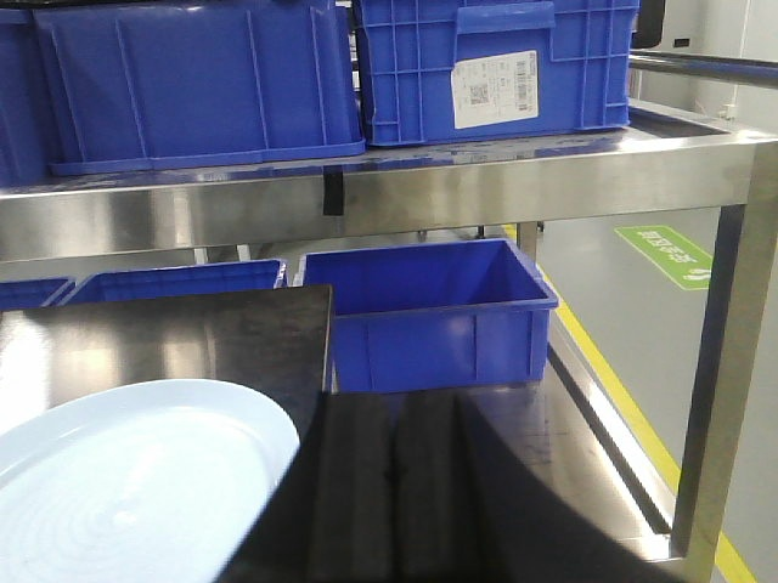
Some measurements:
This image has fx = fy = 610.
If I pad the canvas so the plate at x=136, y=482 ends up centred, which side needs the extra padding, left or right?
left
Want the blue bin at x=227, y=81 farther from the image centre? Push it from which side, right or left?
right
